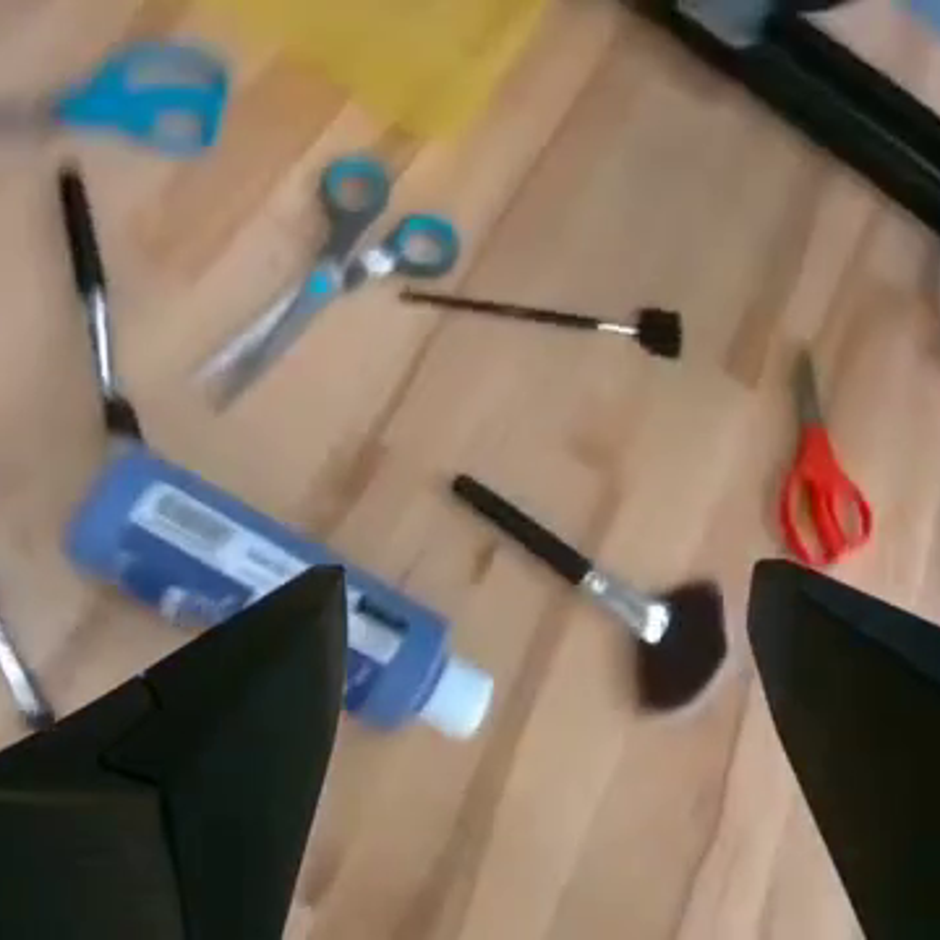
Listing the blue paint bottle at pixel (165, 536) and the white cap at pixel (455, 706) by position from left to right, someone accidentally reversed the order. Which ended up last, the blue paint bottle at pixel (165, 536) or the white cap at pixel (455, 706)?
the blue paint bottle
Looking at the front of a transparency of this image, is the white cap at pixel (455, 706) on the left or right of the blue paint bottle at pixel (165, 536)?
right
